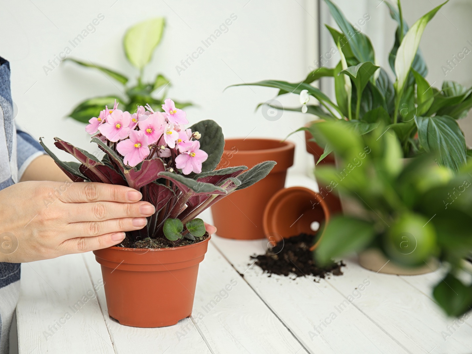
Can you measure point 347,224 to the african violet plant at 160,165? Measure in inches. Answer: About 11.8 inches
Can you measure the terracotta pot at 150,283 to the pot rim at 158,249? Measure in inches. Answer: About 1.7 inches
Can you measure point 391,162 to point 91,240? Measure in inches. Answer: About 15.3 inches
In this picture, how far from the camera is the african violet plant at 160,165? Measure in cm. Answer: About 55.4 centimetres
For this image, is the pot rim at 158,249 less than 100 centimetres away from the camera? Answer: Yep
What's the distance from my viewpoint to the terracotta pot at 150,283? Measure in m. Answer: About 0.607 metres
